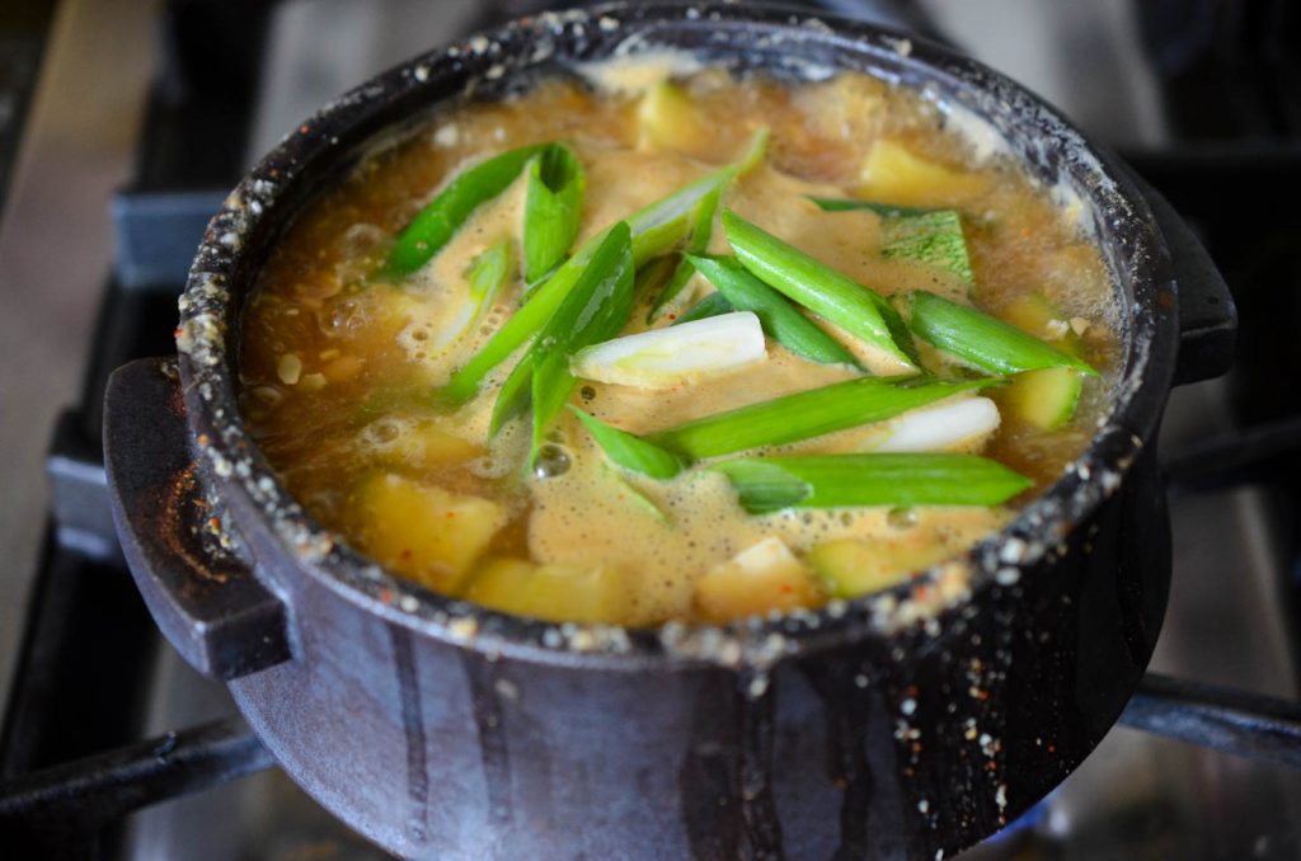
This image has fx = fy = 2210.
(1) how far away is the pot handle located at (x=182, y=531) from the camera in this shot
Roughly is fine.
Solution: 13 inches
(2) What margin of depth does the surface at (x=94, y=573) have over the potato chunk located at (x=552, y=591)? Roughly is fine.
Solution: 5 inches
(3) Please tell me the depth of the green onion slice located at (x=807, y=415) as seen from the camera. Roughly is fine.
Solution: 14 inches
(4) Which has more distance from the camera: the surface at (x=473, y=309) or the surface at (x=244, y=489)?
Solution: The surface at (x=473, y=309)
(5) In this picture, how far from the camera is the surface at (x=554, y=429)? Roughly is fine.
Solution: 14 inches
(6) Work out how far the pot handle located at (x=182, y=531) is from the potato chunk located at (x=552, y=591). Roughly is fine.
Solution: 2 inches
